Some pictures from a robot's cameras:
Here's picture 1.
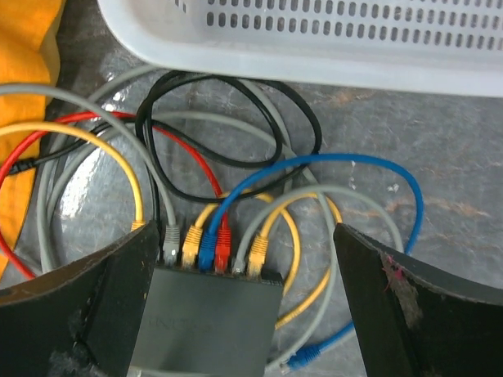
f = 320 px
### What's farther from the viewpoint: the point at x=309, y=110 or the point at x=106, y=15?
The point at x=309, y=110.

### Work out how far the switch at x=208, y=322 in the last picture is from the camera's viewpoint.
~28.0 centimetres.

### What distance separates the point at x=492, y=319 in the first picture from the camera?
~5.5 centimetres.

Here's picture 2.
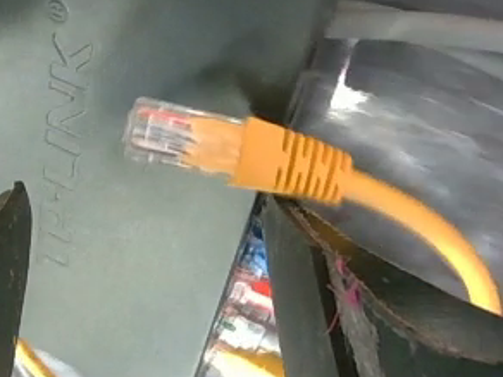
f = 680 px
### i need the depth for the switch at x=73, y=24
~13.2 centimetres.

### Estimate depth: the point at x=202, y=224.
~15.6 centimetres.

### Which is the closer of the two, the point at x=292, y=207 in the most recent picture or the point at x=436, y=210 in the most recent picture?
The point at x=292, y=207 in the most recent picture.

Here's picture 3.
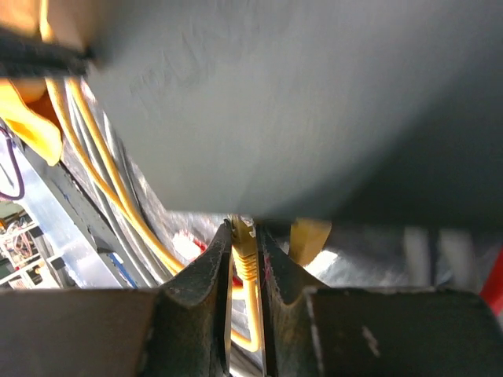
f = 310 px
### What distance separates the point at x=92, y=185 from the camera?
~31.1 centimetres.

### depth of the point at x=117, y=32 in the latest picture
~9.5 centimetres.

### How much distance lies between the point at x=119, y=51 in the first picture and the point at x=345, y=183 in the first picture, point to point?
~22.6 centimetres.

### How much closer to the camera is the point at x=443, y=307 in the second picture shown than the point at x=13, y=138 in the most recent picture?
35.1 centimetres.

